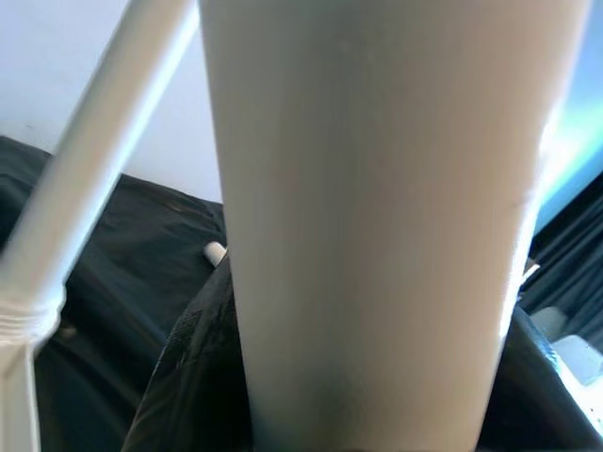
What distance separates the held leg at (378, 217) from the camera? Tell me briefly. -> Approximately 5.0 cm.
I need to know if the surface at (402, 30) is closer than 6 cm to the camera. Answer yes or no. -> yes
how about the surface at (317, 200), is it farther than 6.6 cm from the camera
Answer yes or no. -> no
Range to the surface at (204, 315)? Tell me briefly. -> The camera is 6.4 cm from the surface at (204, 315).
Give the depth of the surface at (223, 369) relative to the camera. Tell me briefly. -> Around 5.9 cm.
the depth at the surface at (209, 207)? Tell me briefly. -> It's about 77.6 cm away.
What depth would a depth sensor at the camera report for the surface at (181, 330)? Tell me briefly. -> Depth: 6.5 cm.
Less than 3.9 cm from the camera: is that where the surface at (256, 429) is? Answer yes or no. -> no
